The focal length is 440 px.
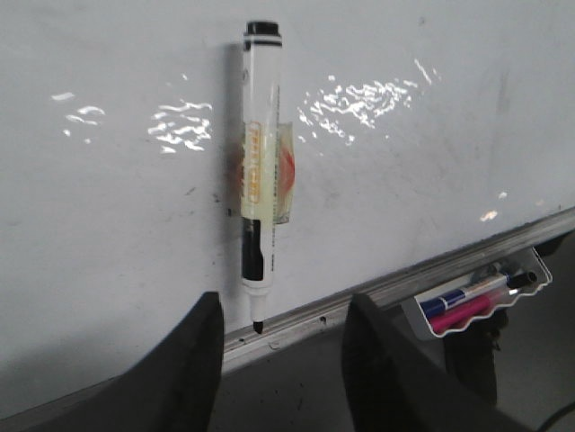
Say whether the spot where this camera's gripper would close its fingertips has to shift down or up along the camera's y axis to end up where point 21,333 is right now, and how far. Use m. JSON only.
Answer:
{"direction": "down", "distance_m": 0.022}

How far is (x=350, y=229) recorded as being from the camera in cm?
25.2

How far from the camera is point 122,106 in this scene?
179mm

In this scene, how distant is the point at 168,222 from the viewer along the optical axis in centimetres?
19.9

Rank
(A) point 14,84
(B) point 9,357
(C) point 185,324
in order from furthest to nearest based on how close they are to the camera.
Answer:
1. (B) point 9,357
2. (A) point 14,84
3. (C) point 185,324

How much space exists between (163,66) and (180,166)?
0.138 ft

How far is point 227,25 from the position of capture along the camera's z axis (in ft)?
0.626

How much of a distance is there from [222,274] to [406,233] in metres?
0.122

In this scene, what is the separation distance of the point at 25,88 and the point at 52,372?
11.7 centimetres

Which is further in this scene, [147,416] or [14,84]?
[14,84]

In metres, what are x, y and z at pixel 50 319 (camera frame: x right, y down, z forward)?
(-0.098, 0.050, 0.185)

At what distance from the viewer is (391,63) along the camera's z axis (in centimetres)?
23.7

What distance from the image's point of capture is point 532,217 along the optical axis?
1.130ft

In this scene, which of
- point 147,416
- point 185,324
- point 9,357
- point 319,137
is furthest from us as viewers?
point 319,137

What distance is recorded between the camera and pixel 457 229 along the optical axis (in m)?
0.302

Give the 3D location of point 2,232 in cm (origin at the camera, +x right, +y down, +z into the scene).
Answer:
(-10.8, 1.3, 16.9)

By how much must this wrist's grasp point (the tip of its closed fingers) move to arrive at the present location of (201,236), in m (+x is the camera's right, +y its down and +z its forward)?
(-0.040, -0.015, 0.092)

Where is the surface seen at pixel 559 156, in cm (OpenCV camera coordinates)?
(20.7, -3.2, 34.2)

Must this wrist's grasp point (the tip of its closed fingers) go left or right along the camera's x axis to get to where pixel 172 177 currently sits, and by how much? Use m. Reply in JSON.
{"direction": "left", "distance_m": 0.050}

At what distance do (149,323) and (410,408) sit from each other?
0.535 feet

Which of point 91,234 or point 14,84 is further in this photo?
point 91,234

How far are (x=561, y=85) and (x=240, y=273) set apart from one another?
10.42 inches

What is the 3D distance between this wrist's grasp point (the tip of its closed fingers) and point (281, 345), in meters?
0.134

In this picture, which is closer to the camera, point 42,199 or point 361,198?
point 42,199

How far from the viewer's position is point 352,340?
0.105 metres

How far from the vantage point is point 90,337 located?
19.5cm

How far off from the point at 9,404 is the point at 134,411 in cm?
16.2
